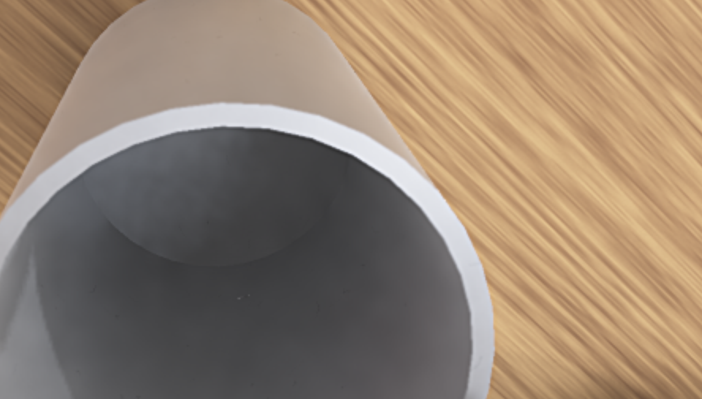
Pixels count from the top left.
foreground pick, the spot at (190, 121) vs the mug at (222, 281) = the spot at (190, 121)
distance from the spot at (573, 345) to the mug at (222, 281) = 9.7 cm
depth at the spot at (631, 37) = 24.5 cm
the spot at (532, 301) depth (from camera) = 26.6 cm
